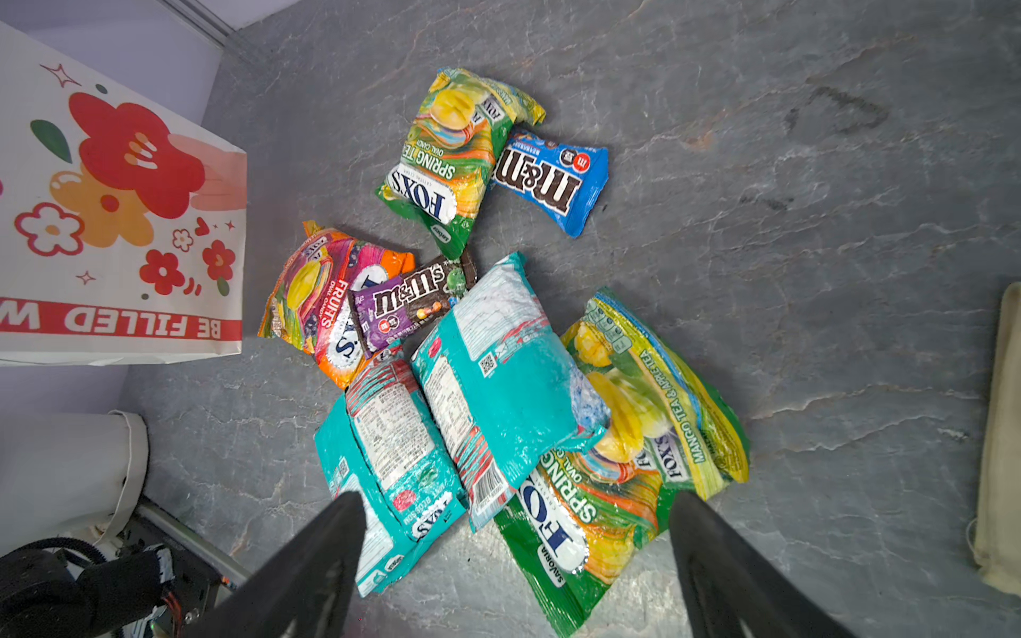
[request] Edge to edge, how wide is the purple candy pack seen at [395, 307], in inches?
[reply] I'd estimate 1.8in.
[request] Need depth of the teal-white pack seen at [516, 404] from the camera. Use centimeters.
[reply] 21.2cm or so.
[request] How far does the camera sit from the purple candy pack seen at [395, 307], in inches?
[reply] 12.3in from the camera.
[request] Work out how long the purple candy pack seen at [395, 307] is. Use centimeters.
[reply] 11.3cm or so.
